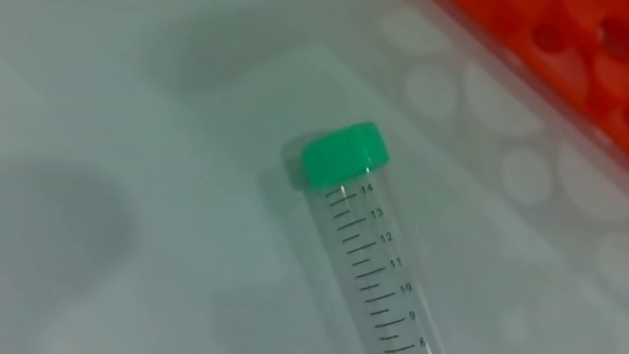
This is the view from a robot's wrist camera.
Input: Looking at this photo, what's the depth of the green cap?
Output: 19.5 cm
Input: Tell me how far into the scene the test tube at column 357, row 213 sits, measured from the camera.
Output: 19.8 cm
Input: Check the length of the green cap.
Output: 2.1 cm
